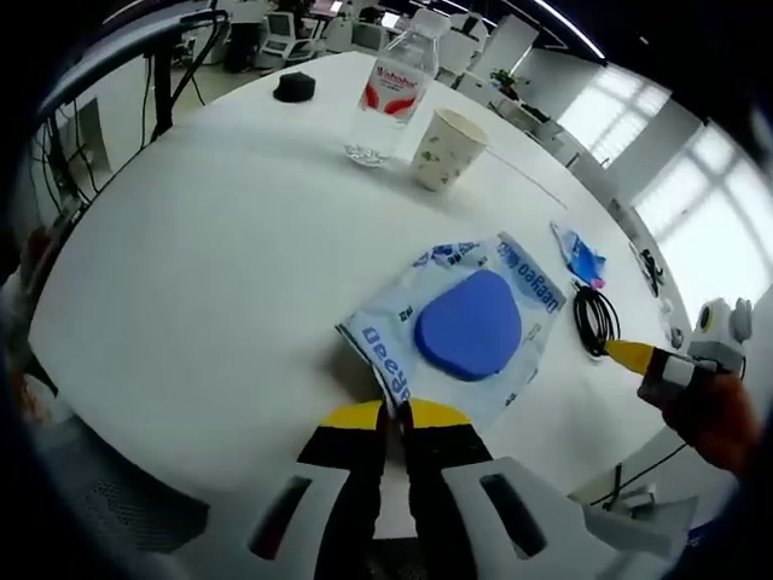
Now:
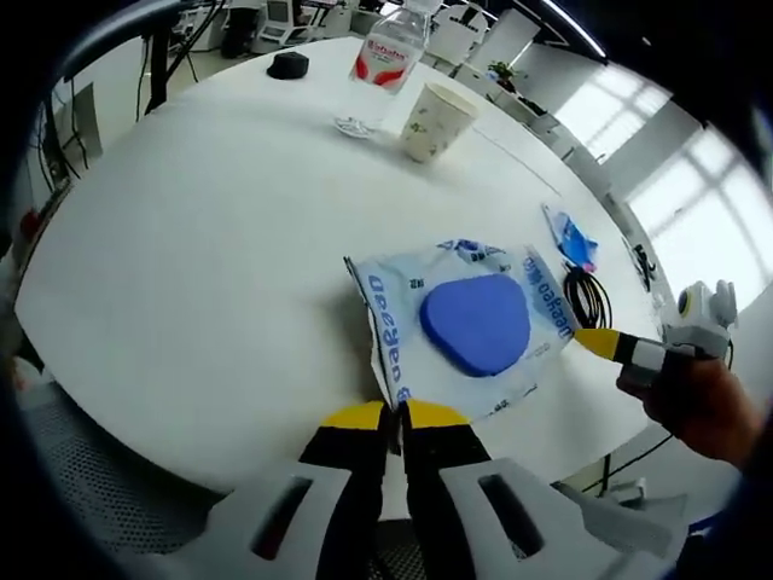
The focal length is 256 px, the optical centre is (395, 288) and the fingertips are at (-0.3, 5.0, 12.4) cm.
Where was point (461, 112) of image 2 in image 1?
[473, 141]
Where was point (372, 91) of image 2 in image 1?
[383, 120]
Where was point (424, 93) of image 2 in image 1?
[435, 121]
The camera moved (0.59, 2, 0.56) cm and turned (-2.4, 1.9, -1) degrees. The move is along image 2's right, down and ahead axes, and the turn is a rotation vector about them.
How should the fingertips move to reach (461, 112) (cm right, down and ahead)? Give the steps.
Same point in image 1: (473, 141)
Lens distortion: too large to triangulate
Estimated depth ≈ 19.4 cm
Right of the camera ≈ 6.3 cm
Down from the camera ≈ -16.6 cm
Offset = (right, down, depth) - fingertips = (6.3, -16.6, 19.4) - (-0.3, 5.0, 12.4) = (6.6, -21.6, 7.0) cm
Between the fingers? no
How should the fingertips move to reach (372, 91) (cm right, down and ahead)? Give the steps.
Same point in image 1: (383, 120)
Lens distortion: too large to triangulate
Estimated depth ≈ 18.5 cm
Right of the camera ≈ -2.1 cm
Down from the camera ≈ -18.4 cm
Offset = (right, down, depth) - fingertips = (-2.1, -18.4, 18.5) - (-0.3, 5.0, 12.4) = (-1.8, -23.4, 6.1) cm
Between the fingers? no
